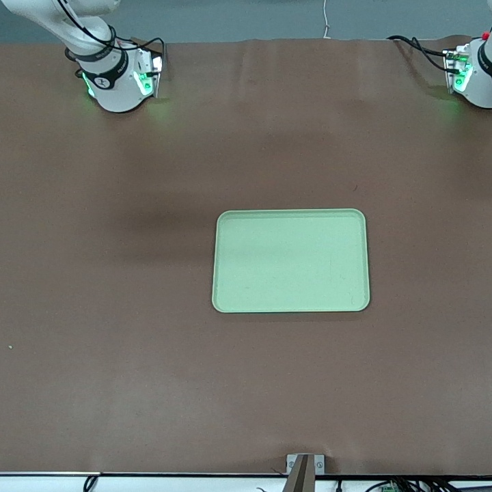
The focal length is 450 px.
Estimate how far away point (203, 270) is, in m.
1.131
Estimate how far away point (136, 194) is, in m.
1.210
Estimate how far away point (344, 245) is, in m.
1.142
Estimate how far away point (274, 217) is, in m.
1.174
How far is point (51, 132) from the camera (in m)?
1.286
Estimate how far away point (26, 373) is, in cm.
104.8
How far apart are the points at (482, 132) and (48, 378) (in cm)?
127.7
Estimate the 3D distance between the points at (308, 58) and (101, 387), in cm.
105.6
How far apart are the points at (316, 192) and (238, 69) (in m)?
0.466
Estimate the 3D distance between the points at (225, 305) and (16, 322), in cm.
50.7
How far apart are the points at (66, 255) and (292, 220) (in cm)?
58.7
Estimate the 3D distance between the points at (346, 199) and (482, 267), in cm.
37.9
